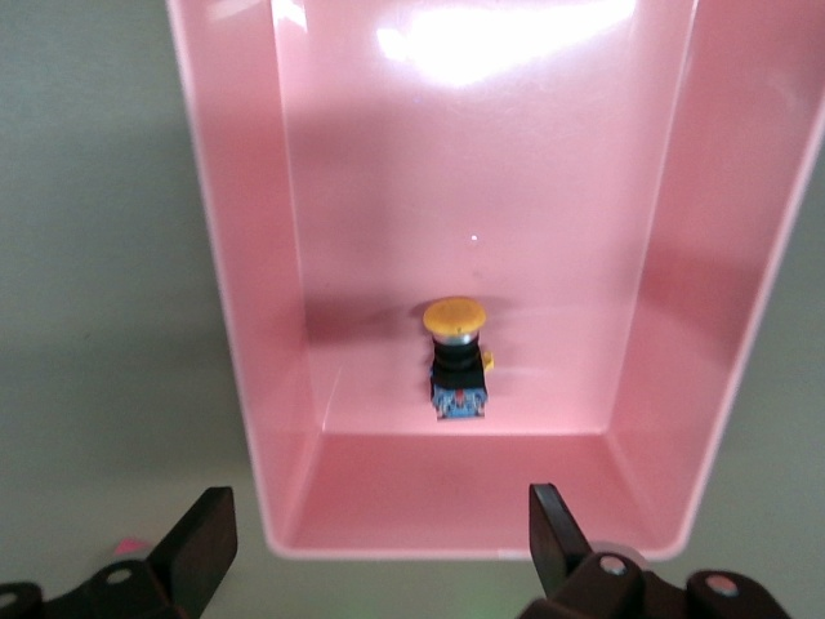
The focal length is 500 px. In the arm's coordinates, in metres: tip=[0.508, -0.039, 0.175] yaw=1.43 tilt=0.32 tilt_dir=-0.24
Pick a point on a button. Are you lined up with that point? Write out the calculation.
Button: pixel (458, 359)
Going straight down, the gripper lands at: (403, 288)
Offset right in the picture ≈ 0.034 m
Offset up in the picture ≈ -0.036 m
Picture right, in the arm's axes = (cos(yaw), sin(yaw)) = (cos(1.43), sin(1.43)) = (0.140, 0.990)
Picture up, in the arm's axes = (-sin(yaw), cos(yaw)) = (-0.990, 0.140)
Move = offset right · picture right + offset up · picture up = 0.034 · (0.140, 0.990) + (-0.036) · (-0.990, 0.140) = (0.040, 0.029) m
New position = tip + move = (0.508, -0.039) + (0.040, 0.029) = (0.548, -0.010) m
Distance to move = √(0.040² + 0.029²) = 0.049 m
Lined up (within 0.02 m)? 0.049 ≥ 0.02, so no
